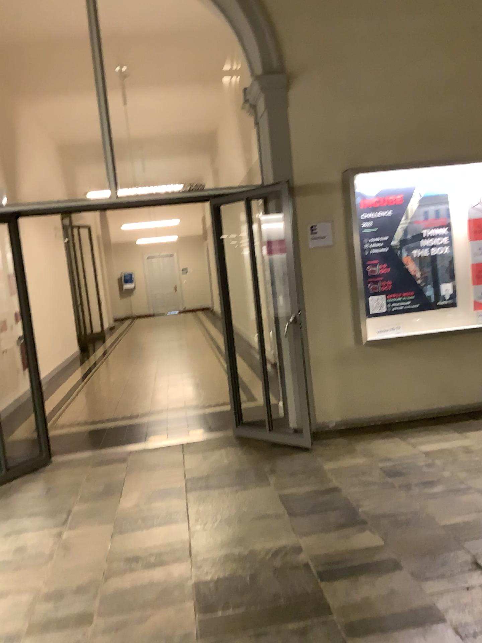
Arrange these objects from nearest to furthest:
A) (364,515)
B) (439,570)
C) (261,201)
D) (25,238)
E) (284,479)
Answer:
(439,570)
(364,515)
(284,479)
(261,201)
(25,238)

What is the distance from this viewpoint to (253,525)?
10.2 feet

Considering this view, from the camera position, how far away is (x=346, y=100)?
454cm

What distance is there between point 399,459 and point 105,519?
209 cm

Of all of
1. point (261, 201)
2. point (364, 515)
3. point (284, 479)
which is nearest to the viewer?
point (364, 515)

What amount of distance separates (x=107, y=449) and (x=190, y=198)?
2291mm

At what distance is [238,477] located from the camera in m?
3.84

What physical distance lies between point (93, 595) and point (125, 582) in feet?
0.53

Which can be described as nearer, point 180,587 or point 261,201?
point 180,587

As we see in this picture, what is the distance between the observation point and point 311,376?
4672mm

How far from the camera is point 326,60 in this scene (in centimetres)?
449

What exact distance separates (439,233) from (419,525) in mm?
2664

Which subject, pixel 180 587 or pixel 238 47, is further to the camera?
pixel 238 47

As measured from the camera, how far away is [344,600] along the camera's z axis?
2.36m

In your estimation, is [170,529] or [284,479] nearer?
[170,529]

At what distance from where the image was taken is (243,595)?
2463mm

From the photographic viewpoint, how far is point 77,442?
4863 millimetres

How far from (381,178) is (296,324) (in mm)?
1444

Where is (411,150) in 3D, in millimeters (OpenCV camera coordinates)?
(1490, -1419, 4637)

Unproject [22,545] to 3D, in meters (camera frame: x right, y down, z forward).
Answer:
(-1.28, 1.36, 3.15)

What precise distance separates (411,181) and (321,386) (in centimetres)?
194

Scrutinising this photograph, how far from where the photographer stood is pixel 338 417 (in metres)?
4.75

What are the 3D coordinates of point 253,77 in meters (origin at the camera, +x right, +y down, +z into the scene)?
(0.11, -1.99, 4.50)
